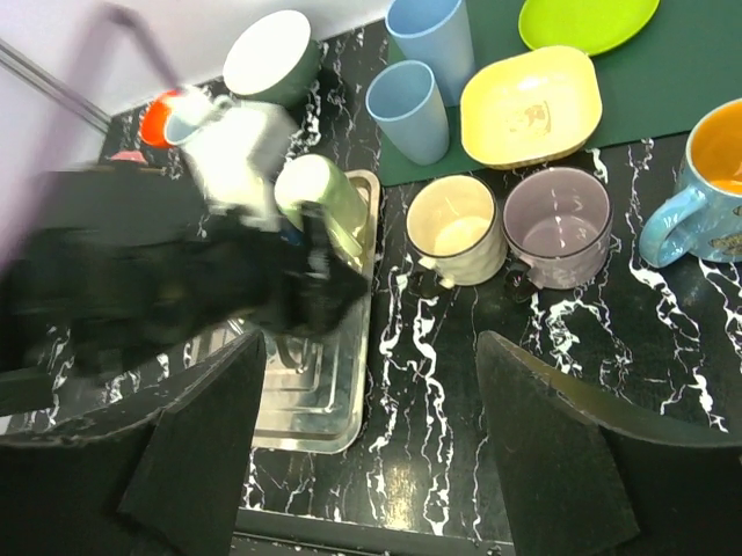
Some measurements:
Before I do anything, I need to know how wide the cream mug at (x=455, y=219) is.
A. 0.02 metres
B. 0.05 metres
C. 0.03 metres
D. 0.09 metres

D

I'd like the distance from the camera to the lilac mug at (x=558, y=214).
A. 0.45 metres
B. 0.91 metres
C. 0.23 metres

A

Calculate the distance from the lilac mug at (x=558, y=214) to the cream mug at (x=455, y=219).
A. 0.15 metres
B. 0.07 metres
C. 0.11 metres

C

